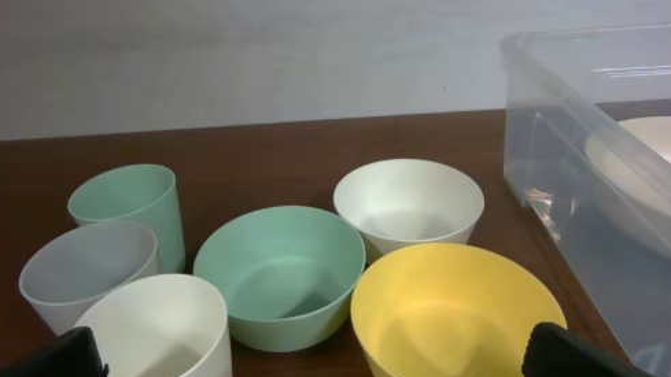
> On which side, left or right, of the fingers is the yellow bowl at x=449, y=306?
Right.
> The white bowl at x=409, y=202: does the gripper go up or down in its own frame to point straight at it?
Down.
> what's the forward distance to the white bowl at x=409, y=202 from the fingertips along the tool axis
Approx. 30.0 cm.
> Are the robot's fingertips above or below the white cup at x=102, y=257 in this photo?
Below.
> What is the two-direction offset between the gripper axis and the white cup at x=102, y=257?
Left by 14.5 cm / down by 9.9 cm.
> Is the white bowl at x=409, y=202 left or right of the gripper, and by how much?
Right by 8.5 cm.
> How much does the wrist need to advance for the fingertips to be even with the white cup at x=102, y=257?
Approx. 17.8 cm.
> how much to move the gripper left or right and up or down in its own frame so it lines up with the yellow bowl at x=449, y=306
Right by 9.3 cm / down by 13.9 cm.
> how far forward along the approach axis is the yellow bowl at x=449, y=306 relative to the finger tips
Approx. 17.6 cm.
